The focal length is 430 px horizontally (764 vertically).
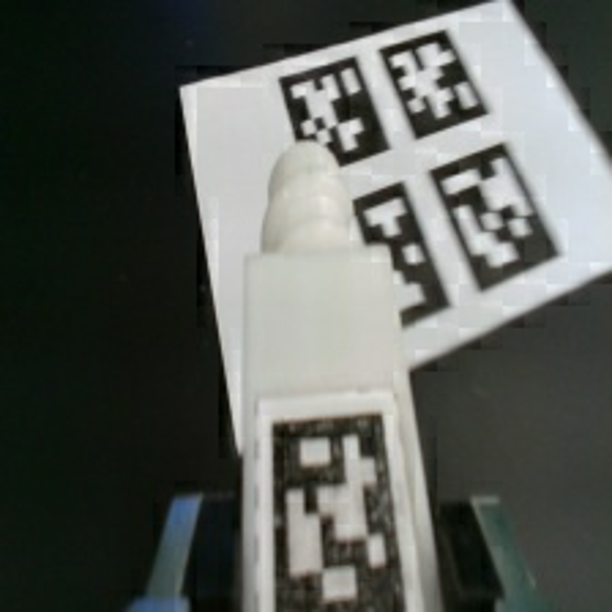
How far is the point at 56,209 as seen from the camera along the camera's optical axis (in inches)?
7.78

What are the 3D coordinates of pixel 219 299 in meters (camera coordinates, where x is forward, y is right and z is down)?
(0.185, -0.039, 0.000)

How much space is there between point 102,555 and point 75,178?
4.30 inches

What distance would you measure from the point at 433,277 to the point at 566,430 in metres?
0.062

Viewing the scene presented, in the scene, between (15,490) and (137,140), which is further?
(137,140)

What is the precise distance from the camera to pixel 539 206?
216 mm

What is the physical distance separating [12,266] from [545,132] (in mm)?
265

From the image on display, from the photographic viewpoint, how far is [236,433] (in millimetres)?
163

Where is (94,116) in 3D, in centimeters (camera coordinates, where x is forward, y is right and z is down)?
(22.2, -11.1, -5.3)

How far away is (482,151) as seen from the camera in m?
0.228

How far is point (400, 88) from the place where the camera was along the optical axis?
0.244 meters

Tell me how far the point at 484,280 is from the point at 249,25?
15.8cm

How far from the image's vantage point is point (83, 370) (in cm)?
16.9

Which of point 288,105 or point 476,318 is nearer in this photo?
point 476,318

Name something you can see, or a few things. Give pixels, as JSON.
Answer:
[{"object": "leg", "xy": [329, 342]}]

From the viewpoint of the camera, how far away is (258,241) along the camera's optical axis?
0.197 metres

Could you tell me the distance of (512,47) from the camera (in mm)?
265
